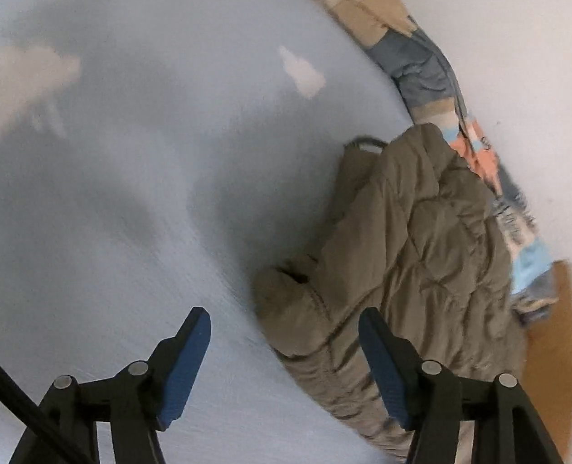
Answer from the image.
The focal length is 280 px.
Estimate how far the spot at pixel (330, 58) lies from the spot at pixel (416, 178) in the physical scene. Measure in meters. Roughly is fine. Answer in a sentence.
Measured point to point, the spot at pixel (416, 178) and the spot at pixel (330, 58) are 0.26 m apart.

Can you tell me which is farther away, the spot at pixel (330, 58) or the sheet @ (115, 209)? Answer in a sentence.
In this photo, of the spot at pixel (330, 58) and the sheet @ (115, 209), the more distant one is the spot at pixel (330, 58).

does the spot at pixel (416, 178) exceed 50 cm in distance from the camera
No

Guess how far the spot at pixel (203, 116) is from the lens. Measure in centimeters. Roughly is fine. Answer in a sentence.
In this image, the depth of the spot at pixel (203, 116) is roughly 19 cm.

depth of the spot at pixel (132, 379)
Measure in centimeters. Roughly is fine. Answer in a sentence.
The z-distance from the camera to the spot at pixel (132, 379) is 6 cm.

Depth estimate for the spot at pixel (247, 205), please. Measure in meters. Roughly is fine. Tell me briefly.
The spot at pixel (247, 205) sits 0.20 m from the camera.

